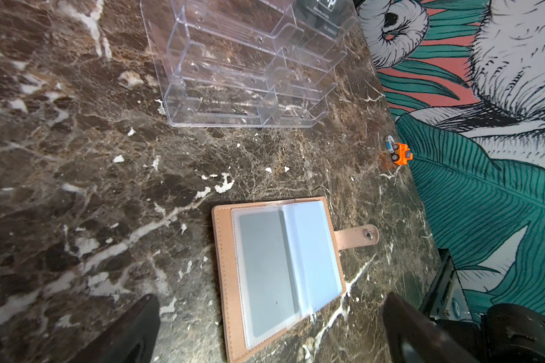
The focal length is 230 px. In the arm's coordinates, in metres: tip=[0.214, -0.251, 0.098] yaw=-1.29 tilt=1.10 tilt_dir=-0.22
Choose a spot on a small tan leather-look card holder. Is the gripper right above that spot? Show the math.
Small tan leather-look card holder: at (280, 244)
Spot straight below the gripper: (181, 298)
Offset right in the image ≈ 0.081 m
Offset up in the image ≈ 0.039 m
Image right, in the arm's axes = (cos(yaw), sin(yaw)) = (cos(-1.29), sin(-1.29)) = (0.277, -0.961)
Image up, in the arm's axes = (-sin(yaw), cos(yaw)) = (0.961, 0.277)
Move = offset right × image right + offset up × image up = 0.081 × (0.277, -0.961) + 0.039 × (0.961, 0.277) = (0.060, -0.067) m
New position = tip + move = (0.214, -0.251) + (0.060, -0.067) = (0.274, -0.318) m
Length of the move = √(0.060² + (-0.067)²) = 0.090 m
Lined up (within 0.02 m)? 0.090 ≥ 0.02, so no
